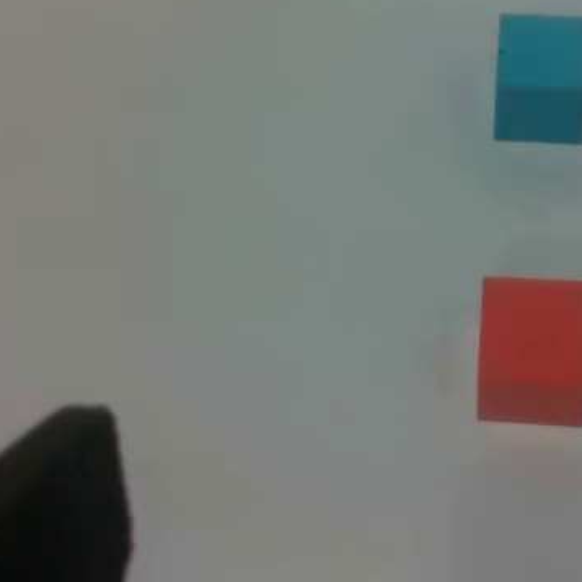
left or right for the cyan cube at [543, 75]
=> Right.
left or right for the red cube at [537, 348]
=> Right.
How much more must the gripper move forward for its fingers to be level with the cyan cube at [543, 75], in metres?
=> ~0.301 m.
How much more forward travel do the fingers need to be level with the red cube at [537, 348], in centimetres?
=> ~19.7 cm.
